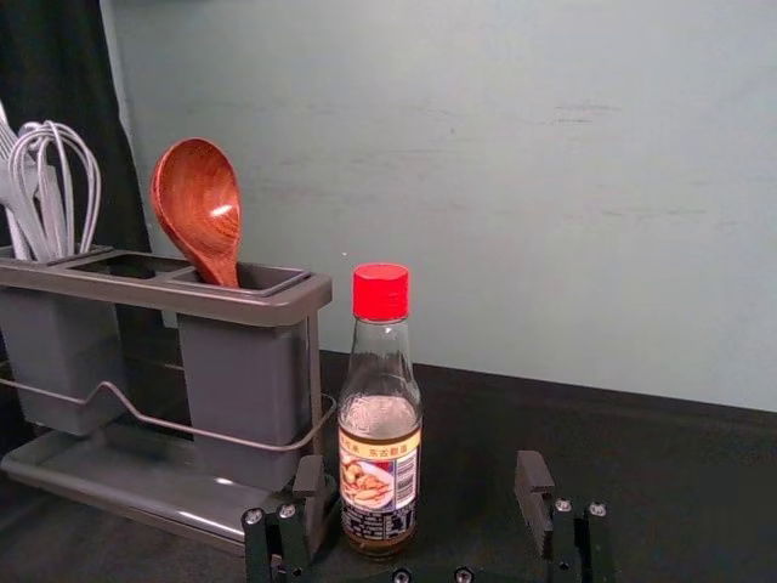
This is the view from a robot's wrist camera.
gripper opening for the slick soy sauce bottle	4.3 centimeters.
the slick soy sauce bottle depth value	24.7 centimeters.
